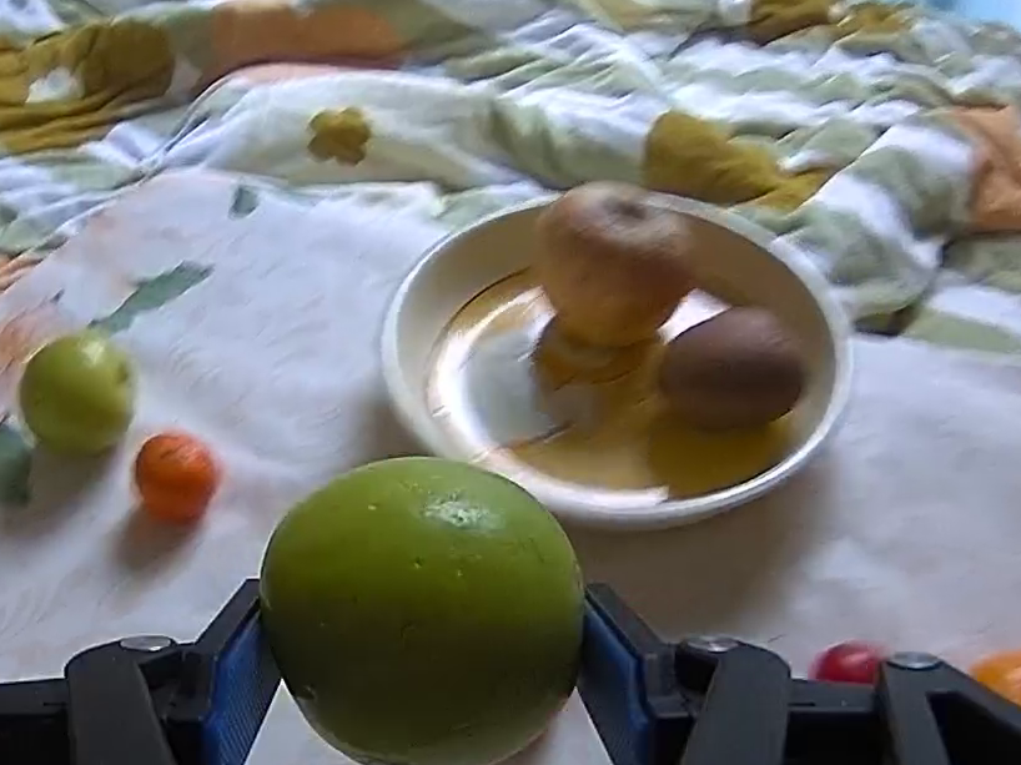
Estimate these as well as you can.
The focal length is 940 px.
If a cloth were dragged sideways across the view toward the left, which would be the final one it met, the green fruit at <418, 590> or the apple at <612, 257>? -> the green fruit
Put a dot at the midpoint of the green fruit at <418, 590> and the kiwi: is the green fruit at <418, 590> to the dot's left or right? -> left
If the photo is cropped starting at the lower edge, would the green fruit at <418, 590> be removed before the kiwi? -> yes
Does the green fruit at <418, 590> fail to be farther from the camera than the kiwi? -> yes
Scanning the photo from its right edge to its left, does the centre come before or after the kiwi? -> after
